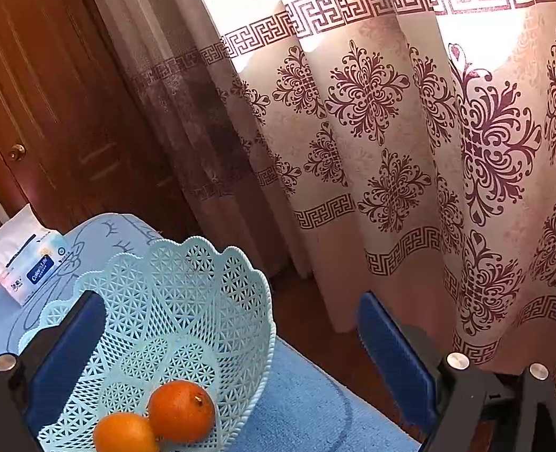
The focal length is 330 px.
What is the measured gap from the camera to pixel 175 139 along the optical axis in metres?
0.94

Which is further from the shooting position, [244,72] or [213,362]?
[244,72]

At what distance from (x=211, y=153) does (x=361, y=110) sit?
63.1cm

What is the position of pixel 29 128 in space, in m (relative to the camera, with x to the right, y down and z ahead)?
(-1.000, -0.390, 1.004)

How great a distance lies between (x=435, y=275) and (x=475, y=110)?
44.7cm

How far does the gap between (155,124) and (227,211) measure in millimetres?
381

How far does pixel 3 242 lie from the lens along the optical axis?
0.36m

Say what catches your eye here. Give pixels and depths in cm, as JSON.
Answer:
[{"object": "basket", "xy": [179, 281], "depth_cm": 26.1}]

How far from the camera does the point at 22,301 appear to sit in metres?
0.35

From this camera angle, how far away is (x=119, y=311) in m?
0.26

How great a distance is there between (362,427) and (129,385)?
0.17 m

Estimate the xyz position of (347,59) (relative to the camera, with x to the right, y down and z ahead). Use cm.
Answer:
(9.3, -20.2, 36.1)

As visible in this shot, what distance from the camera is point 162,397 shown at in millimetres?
160

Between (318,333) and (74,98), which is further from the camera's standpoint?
(74,98)

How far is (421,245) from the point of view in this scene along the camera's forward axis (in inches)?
22.10

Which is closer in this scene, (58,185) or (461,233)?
(461,233)

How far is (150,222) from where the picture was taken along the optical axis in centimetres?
138.5

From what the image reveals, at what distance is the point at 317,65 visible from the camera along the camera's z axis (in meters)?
0.38
